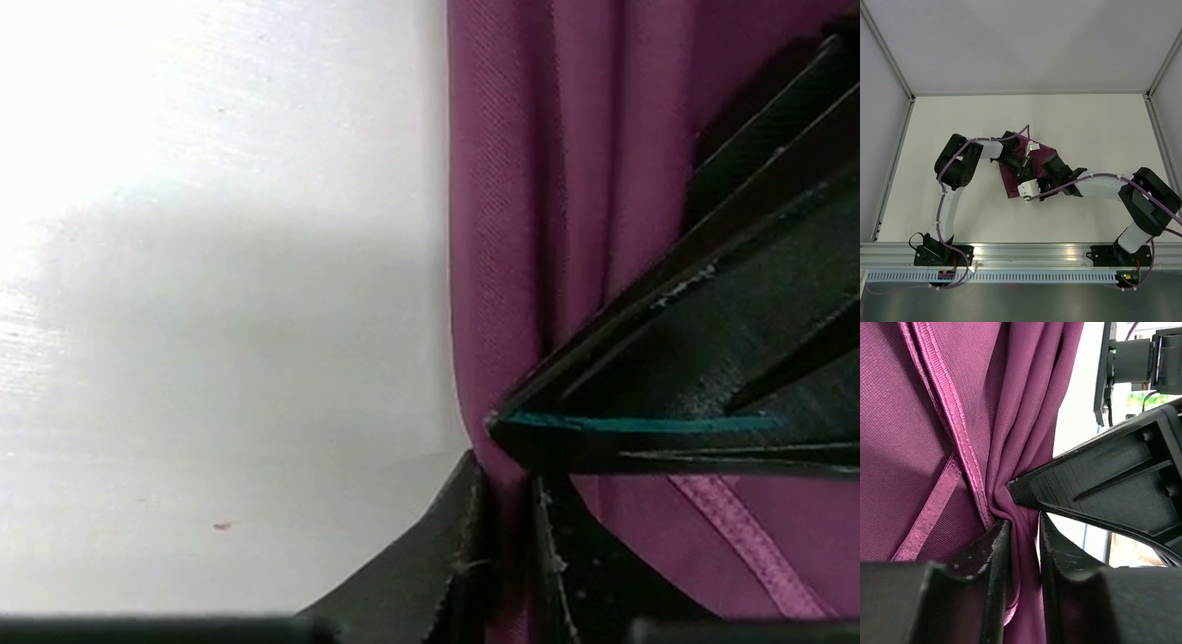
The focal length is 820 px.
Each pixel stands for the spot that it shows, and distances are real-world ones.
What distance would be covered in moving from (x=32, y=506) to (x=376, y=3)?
0.09 m

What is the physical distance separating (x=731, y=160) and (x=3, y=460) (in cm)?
12.3

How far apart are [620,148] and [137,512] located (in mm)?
99

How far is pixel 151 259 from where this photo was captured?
0.414 ft

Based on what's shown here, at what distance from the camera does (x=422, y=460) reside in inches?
5.90

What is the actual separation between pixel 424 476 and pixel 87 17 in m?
0.09

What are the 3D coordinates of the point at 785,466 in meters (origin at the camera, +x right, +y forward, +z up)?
(0.052, 0.115, -0.021)

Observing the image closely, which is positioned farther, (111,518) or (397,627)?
(111,518)

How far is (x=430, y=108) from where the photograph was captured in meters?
0.13

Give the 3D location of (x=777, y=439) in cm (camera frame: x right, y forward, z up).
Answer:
(5.1, 11.5, -1.7)

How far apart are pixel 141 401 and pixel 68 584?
0.03m

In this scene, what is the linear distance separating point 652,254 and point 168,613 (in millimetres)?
104

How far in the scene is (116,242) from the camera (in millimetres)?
124

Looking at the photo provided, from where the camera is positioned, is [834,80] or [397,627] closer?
[397,627]

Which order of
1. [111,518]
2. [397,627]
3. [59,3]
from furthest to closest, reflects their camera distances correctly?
1. [111,518]
2. [59,3]
3. [397,627]

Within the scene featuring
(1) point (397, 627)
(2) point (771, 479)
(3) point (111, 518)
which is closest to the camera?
(1) point (397, 627)

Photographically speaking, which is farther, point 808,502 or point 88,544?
point 808,502

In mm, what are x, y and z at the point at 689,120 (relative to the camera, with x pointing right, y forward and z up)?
(44, 137, 34)

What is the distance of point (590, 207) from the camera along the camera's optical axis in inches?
5.35

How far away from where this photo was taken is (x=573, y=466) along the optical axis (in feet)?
0.41

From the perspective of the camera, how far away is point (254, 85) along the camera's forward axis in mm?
124

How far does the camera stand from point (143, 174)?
0.12 meters

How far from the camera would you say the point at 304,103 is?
0.415 feet
